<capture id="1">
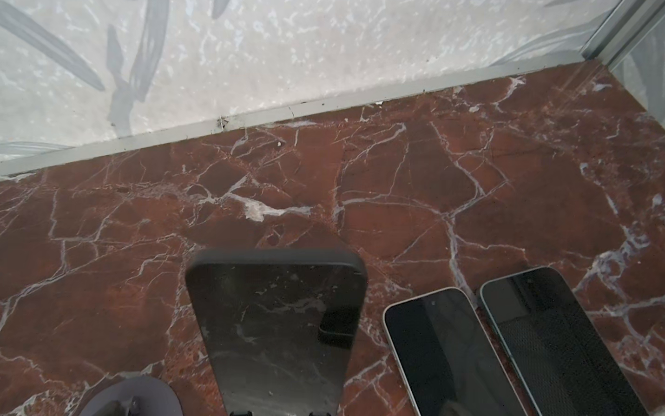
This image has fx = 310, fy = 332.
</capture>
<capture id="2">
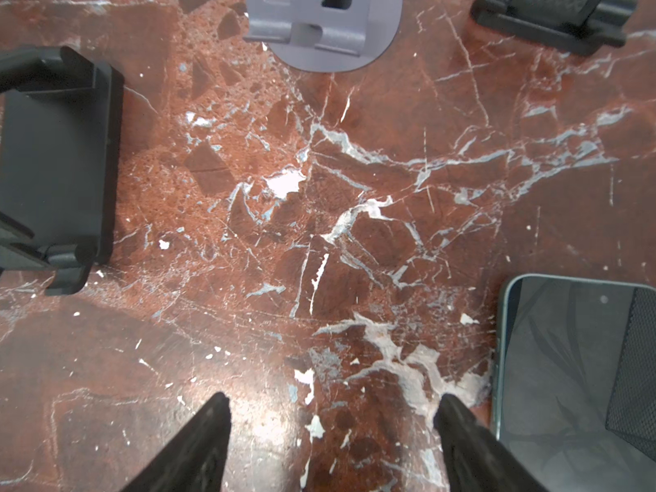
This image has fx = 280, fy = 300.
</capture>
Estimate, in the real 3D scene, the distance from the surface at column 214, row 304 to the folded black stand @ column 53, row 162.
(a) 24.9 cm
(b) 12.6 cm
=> b
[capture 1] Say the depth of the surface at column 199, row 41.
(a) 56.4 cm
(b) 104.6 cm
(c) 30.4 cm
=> c
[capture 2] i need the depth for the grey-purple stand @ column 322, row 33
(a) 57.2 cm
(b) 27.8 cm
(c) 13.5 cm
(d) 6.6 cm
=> c
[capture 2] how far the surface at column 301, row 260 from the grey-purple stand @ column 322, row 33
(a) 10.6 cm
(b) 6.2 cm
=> a
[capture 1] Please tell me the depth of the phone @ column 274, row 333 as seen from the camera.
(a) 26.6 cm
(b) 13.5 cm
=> b
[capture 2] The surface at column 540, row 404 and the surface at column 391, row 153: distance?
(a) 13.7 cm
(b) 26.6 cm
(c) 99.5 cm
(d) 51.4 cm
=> a
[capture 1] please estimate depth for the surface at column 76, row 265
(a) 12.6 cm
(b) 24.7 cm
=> b
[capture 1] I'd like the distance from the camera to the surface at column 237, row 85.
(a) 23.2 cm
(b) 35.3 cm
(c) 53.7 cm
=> b
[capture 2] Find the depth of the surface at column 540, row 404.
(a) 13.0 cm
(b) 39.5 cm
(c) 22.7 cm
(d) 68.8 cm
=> a
